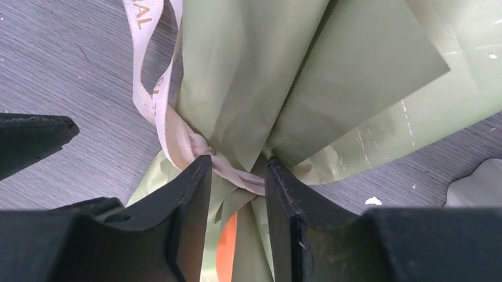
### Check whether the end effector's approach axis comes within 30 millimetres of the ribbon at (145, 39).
no

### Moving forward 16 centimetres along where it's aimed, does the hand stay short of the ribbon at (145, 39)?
no

